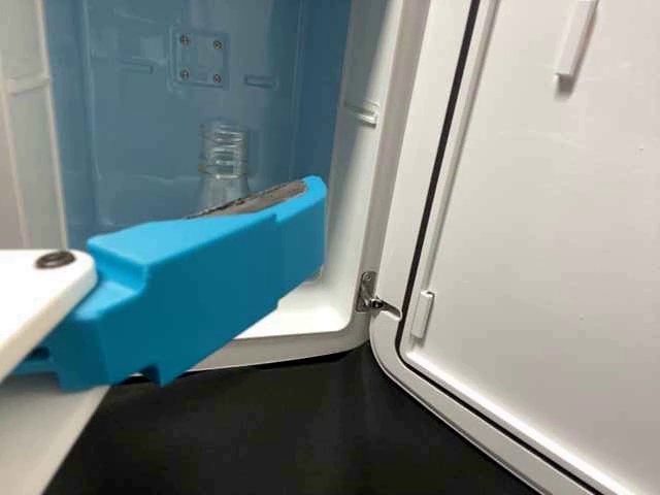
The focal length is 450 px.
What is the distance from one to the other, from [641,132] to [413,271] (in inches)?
5.80

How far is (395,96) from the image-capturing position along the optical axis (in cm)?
28.6

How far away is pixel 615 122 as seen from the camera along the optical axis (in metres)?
0.206

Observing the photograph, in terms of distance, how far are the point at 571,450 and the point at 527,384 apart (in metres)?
0.037

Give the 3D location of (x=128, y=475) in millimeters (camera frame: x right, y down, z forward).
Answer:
(-108, 124, 247)

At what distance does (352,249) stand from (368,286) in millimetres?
31

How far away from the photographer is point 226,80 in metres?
0.444

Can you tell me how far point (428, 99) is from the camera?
10.77 inches

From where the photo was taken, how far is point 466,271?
0.276 meters

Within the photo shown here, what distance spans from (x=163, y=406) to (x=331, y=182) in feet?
0.698

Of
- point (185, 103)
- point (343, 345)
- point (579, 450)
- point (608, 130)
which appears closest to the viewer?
point (608, 130)

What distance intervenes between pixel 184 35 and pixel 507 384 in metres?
0.395

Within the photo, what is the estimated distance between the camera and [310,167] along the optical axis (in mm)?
436

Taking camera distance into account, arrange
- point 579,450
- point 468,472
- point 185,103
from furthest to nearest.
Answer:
point 185,103, point 468,472, point 579,450

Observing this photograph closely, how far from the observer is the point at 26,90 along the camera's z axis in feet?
0.841

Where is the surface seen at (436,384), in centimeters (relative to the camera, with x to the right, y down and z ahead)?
(7.5, 9.3, 30.6)

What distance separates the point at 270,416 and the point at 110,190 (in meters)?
0.289

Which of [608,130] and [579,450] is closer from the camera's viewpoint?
[608,130]

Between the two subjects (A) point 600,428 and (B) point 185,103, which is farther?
(B) point 185,103

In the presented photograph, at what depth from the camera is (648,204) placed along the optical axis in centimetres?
20.1

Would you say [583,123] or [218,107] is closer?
[583,123]

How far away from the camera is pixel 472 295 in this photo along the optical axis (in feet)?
0.904

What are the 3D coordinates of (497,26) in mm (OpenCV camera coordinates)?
(90, -117, 239)
